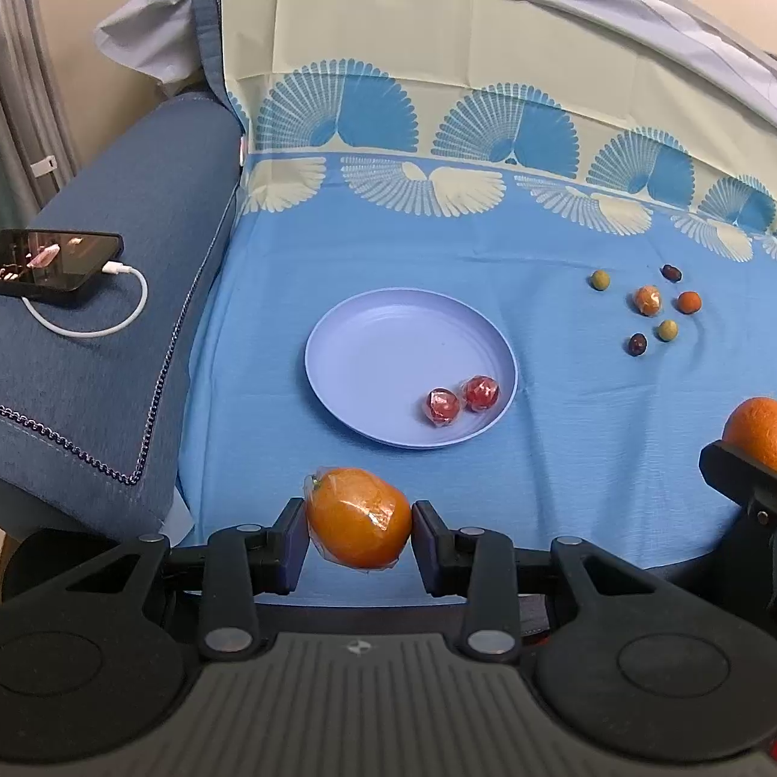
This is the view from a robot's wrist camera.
**Question:** Would swinging the camera left bring the phone seen at (53, 267) closer to the middle of the image?
**Answer:** yes

**Question:** Sorting objects by depth in ascending order, with depth measured from the camera, which comes first, the small orange fruit seen at (357, 516) or the phone seen at (53, 267)?
**Answer:** the small orange fruit

**Question:** Suppose a light puff of air blows the phone seen at (53, 267) slightly toward the camera's right. Do the phone seen at (53, 267) and the small orange fruit seen at (357, 516) end up further apart or closer together?
**Answer:** closer together

**Question:** If this image were a map with north pointing up, which of the phone seen at (53, 267) or the small orange fruit seen at (357, 516) would lie further north?
**Answer:** the phone

**Question:** If this photo were converted to a disparity image with closer points shown lighter, which would be darker, the phone seen at (53, 267) or the small orange fruit seen at (357, 516)?
**Answer:** the phone

